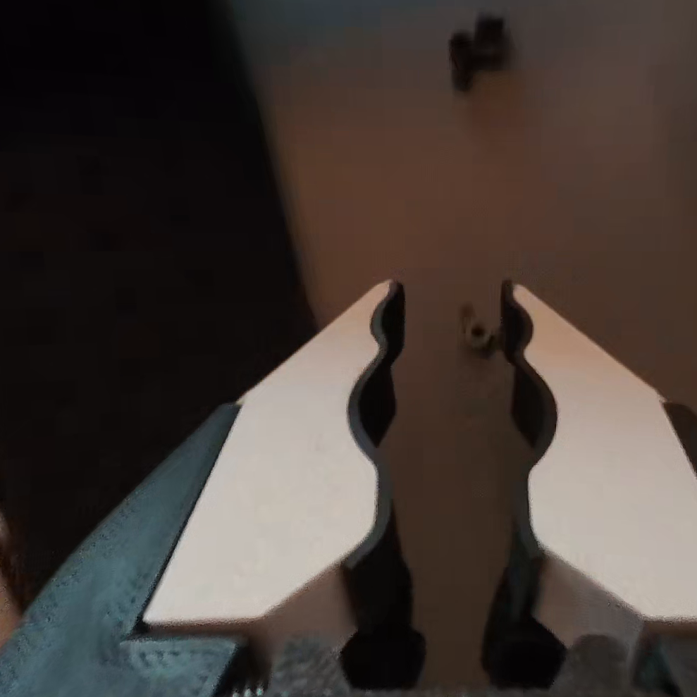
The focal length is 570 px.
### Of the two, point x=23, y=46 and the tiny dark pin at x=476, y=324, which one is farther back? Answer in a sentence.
Given point x=23, y=46 and the tiny dark pin at x=476, y=324, the farther one from the lens is point x=23, y=46.

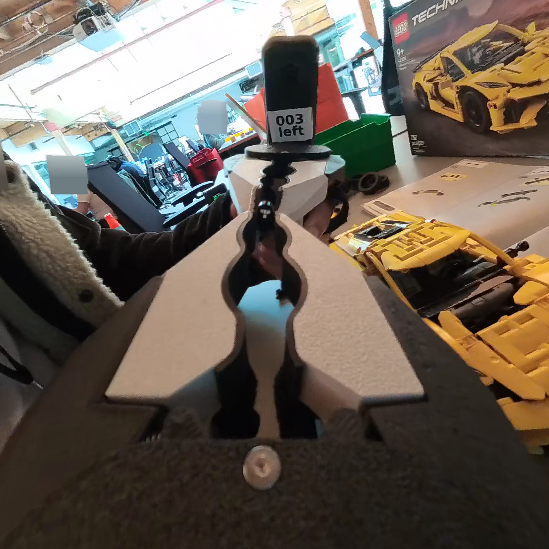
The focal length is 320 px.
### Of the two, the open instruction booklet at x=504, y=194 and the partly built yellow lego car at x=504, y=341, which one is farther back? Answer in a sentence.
Given the open instruction booklet at x=504, y=194 and the partly built yellow lego car at x=504, y=341, the farther one from the lens is the open instruction booklet.

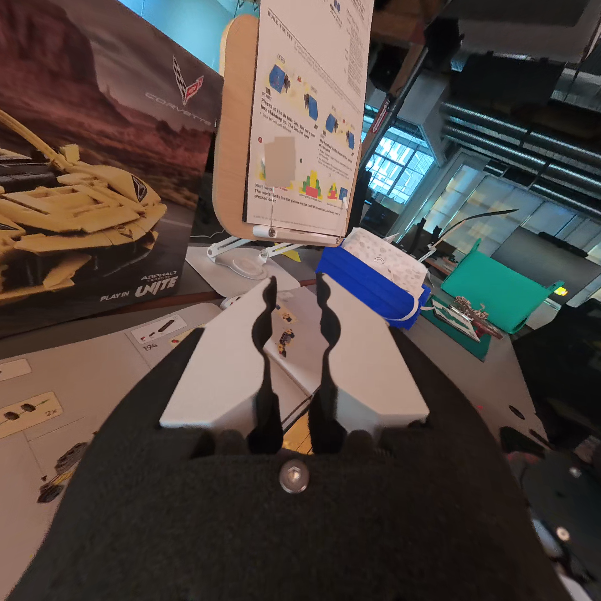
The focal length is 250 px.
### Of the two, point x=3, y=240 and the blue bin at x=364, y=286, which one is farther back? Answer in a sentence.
Given point x=3, y=240 and the blue bin at x=364, y=286, the farther one from the lens is the blue bin at x=364, y=286.

